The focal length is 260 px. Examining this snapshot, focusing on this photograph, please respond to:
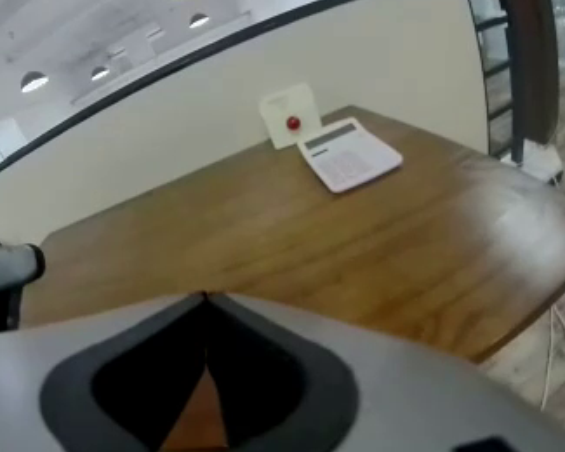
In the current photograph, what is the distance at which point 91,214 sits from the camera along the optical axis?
647 millimetres

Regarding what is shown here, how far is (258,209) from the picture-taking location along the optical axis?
42.1 cm

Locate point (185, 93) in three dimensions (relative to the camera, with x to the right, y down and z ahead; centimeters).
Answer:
(-22.3, -31.3, 53.4)

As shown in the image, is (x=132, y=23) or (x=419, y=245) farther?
(x=132, y=23)

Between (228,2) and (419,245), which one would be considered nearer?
(419,245)

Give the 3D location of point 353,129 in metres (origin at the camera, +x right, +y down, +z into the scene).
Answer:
(0.132, -0.164, 0.452)

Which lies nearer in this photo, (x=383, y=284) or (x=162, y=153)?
(x=383, y=284)

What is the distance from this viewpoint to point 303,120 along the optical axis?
1.745ft

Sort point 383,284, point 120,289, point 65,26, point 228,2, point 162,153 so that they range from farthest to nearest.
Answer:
point 228,2 → point 65,26 → point 162,153 → point 120,289 → point 383,284

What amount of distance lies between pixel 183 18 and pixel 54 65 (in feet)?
7.75

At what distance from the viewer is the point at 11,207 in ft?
1.85

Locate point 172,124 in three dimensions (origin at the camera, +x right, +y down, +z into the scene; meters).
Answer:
(-0.264, -0.245, 0.567)

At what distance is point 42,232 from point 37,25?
162.55 inches

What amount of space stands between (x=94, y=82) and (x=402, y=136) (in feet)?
17.26

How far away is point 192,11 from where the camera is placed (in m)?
3.17

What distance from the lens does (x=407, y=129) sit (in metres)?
0.46

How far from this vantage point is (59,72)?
2732 millimetres

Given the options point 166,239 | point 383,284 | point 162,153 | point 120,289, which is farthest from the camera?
point 162,153

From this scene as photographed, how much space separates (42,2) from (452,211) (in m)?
4.79

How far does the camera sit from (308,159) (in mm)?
440

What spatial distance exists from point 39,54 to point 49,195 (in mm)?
4286

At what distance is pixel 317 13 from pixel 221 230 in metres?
0.55

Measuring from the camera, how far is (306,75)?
0.58 metres
